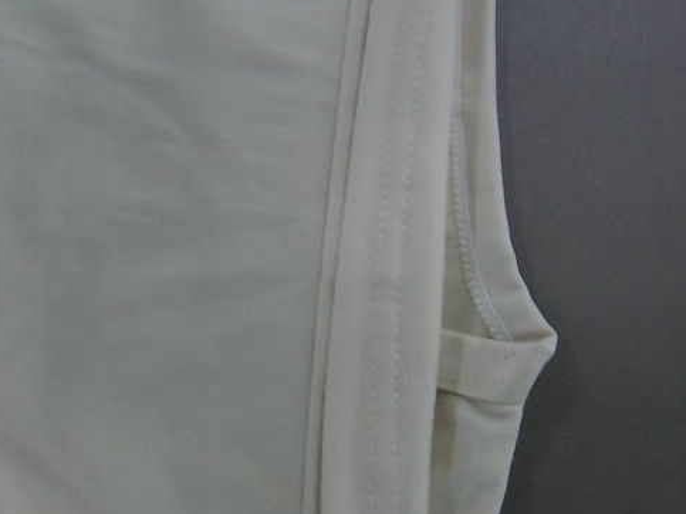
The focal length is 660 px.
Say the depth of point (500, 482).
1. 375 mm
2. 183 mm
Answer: 2
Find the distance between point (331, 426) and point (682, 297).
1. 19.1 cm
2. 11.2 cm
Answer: 2
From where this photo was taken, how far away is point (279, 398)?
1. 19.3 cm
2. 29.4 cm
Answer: 1
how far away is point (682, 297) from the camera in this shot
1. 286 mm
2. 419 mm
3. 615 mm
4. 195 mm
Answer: 4
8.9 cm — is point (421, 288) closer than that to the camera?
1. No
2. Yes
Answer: 1
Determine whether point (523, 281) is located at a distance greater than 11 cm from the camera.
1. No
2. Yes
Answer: 2
